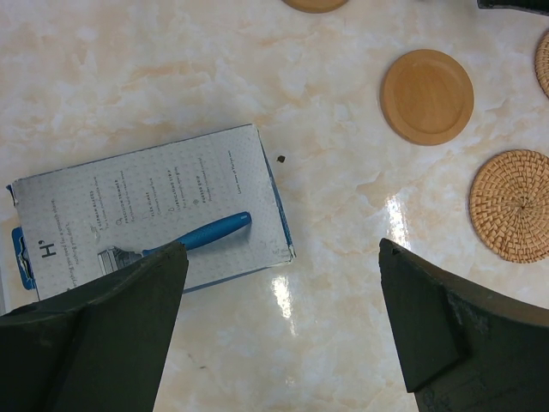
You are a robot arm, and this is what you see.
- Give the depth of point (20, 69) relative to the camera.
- Maybe 27.9 centimetres.
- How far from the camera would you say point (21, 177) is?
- 27.6 centimetres, roughly.
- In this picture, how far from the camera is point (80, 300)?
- Point (80, 300) sits about 8.2 centimetres away.
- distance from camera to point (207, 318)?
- Point (207, 318) sits about 28.7 centimetres away.
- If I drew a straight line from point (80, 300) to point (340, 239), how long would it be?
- That's roughly 24.3 centimetres.
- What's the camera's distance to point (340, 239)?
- It's 30.1 centimetres away.
